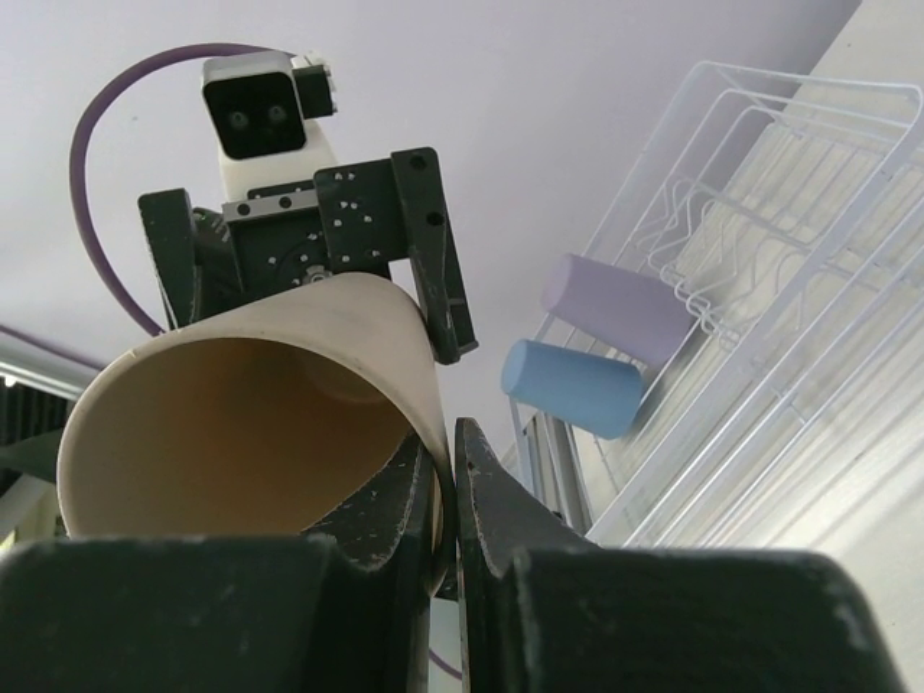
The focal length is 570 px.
[request] If you number the objects in this photo along a horizontal line so that the lavender tumbler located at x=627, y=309 gets a smaller number than the beige cup located at x=238, y=425, do you start counting from the left or right? Answer in JSON.
[reply] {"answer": "right"}
[request] To close the gap between the beige cup located at x=238, y=425 and the lavender tumbler by moving only the lavender tumbler, which way should the arm slide it in the image, right or left? Answer in JSON.
[reply] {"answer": "left"}
[request] Suppose the lavender tumbler were placed in the beige cup located at x=238, y=425's spot. Would it appear smaller in the camera image than it does now? Answer in JSON.
[reply] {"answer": "no"}
[request] Would the dish rack located at x=771, y=198 get closer to the centre if the camera's view shifted right? Answer in JSON.
[reply] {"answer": "yes"}
[request] Consider two claims. First: the beige cup located at x=238, y=425 is farther from the lens than the lavender tumbler. Second: the lavender tumbler is farther from the lens than the beige cup located at x=238, y=425. Which one is correct, the second claim or the first claim? Answer in JSON.
[reply] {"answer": "the second claim"}
